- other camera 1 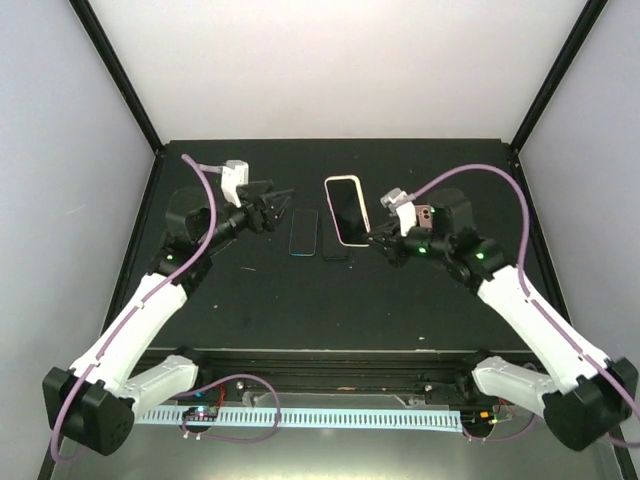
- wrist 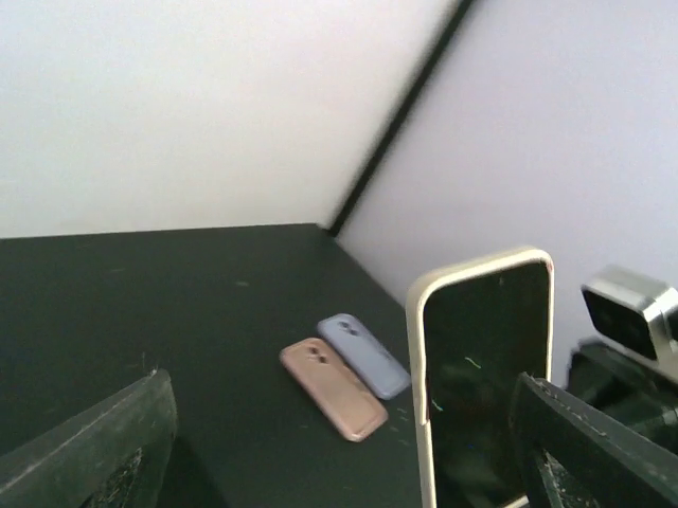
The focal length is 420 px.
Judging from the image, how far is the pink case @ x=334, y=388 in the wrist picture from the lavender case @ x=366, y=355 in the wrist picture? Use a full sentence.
distance from the pink case @ x=334, y=388 in the wrist picture to the lavender case @ x=366, y=355 in the wrist picture is roughly 4.1in
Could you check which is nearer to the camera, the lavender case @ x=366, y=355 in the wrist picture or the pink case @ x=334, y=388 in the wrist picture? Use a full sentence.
Of the pink case @ x=334, y=388 in the wrist picture and the lavender case @ x=366, y=355 in the wrist picture, the one nearer the lens is the pink case.
